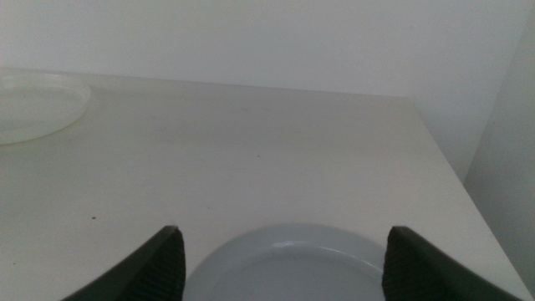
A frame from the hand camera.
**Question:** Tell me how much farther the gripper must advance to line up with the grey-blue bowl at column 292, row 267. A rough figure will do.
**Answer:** Still 15cm.

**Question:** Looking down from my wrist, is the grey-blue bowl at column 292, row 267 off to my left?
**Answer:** no

